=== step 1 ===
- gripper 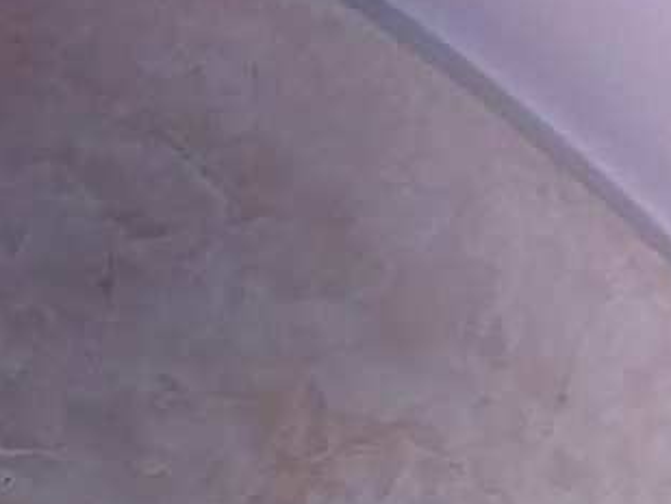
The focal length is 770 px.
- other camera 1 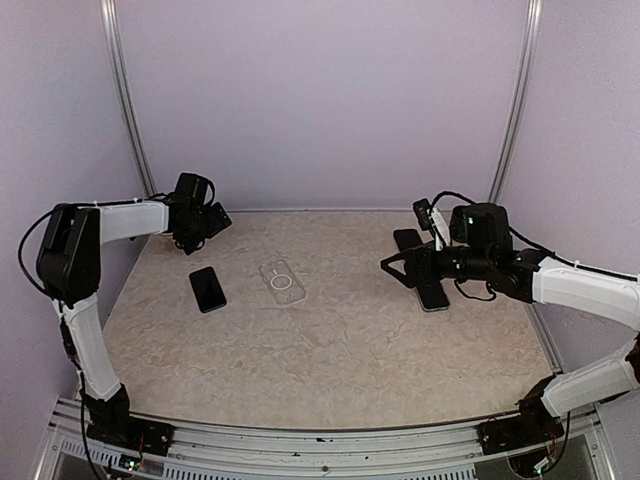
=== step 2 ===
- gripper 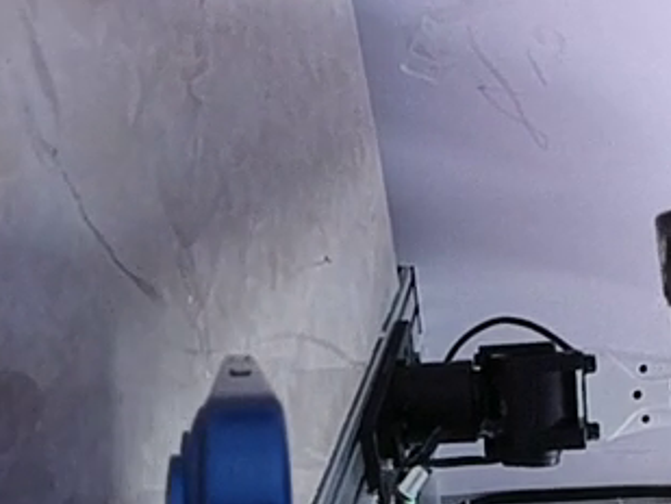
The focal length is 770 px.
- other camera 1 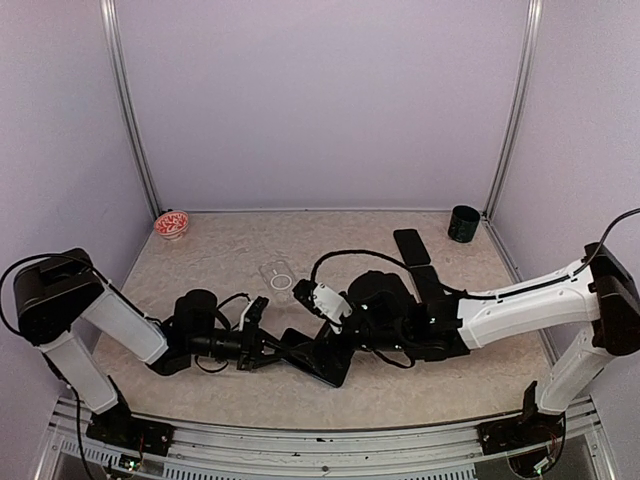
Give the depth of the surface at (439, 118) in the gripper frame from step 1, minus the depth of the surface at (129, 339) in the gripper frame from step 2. 7.6 centimeters
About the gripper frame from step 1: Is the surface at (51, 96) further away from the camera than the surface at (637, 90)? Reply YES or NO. NO
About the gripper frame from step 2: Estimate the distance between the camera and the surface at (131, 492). Approx. 20.2 centimeters
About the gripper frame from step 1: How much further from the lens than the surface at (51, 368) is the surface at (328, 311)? Approx. 4.6 centimeters
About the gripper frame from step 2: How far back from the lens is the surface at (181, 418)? Approx. 23.8 centimeters
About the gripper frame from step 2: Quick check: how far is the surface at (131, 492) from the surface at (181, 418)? Approx. 3.9 centimeters
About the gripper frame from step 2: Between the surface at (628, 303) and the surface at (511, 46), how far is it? Approx. 27.4 centimeters
